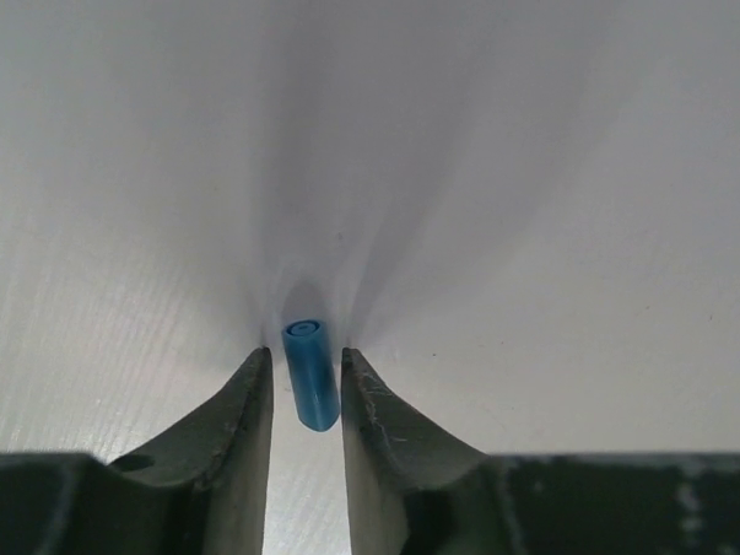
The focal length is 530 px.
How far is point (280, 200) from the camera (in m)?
0.136
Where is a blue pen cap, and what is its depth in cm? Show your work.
Position in the image: (307, 344)
Edge pixels: (302, 321), (321, 431)
Size in pixels = sqrt((321 - 302)^2 + (431 - 321)^2) = 112 px
True size ≈ 3.3 cm
Distance from the camera = focal length * true size / size in pixels = 530 * 3.3 / 112 = 15.6 cm
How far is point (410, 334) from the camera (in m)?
0.155
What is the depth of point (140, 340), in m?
0.147
